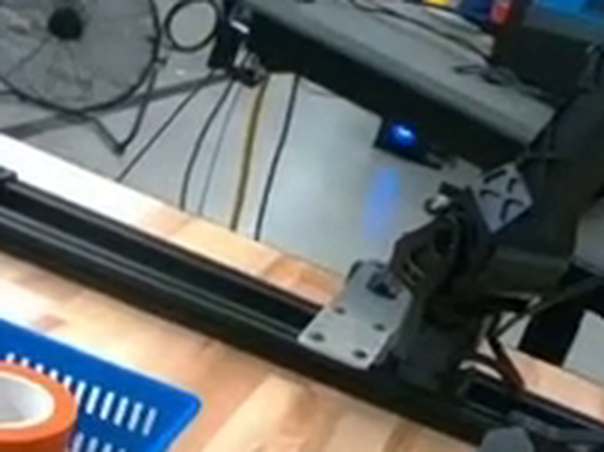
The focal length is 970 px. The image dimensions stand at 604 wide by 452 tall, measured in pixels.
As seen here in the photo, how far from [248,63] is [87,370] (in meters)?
0.657

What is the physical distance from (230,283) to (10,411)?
26.2cm

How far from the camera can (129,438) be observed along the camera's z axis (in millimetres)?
487

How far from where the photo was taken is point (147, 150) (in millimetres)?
3214

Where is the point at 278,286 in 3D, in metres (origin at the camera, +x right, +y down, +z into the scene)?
(-0.013, 0.043, 0.698)

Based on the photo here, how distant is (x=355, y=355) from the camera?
63.3 centimetres

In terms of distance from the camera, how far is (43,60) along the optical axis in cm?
337.0

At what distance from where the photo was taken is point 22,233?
2.250ft

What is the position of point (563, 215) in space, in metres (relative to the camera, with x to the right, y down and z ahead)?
(0.152, -0.007, 0.551)

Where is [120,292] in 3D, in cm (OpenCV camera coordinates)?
(-11.1, 4.5, 67.1)

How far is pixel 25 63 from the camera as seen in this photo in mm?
3381

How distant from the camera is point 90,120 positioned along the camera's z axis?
3300 millimetres

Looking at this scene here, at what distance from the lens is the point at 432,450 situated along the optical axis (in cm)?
59.9

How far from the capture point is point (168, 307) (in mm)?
664
